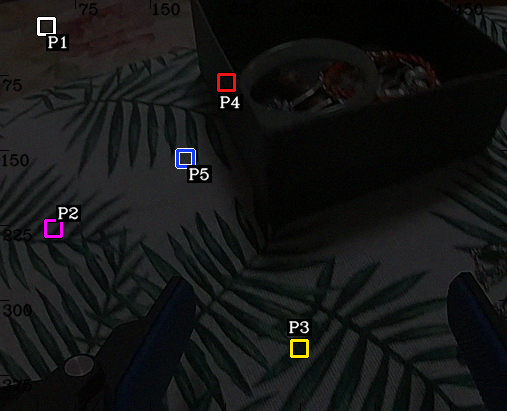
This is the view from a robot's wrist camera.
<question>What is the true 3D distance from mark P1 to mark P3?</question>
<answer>114.3cm</answer>
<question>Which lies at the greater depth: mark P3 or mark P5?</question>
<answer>Mark P5</answer>
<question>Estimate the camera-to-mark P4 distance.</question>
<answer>17.2cm</answer>
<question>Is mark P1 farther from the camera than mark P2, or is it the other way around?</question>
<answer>Mark P1</answer>
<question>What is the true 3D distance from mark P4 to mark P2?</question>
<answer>10.9cm</answer>
